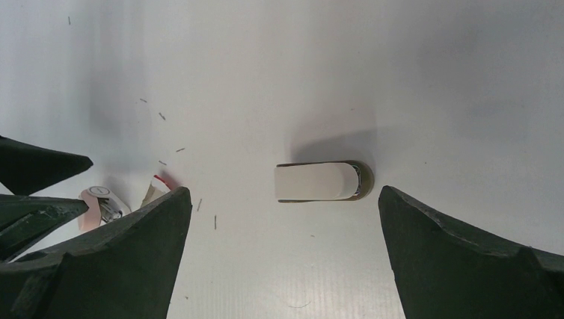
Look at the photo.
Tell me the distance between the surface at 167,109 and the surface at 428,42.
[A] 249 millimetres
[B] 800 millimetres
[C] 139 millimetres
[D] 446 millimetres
A
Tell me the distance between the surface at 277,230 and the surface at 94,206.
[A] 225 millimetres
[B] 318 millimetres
A
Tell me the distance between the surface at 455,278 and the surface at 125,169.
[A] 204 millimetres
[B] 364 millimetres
B
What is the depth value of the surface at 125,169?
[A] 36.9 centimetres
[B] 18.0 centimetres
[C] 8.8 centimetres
A
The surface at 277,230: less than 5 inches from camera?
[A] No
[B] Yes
A
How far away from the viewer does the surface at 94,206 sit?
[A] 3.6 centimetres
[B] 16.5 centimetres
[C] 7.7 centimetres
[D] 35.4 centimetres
D
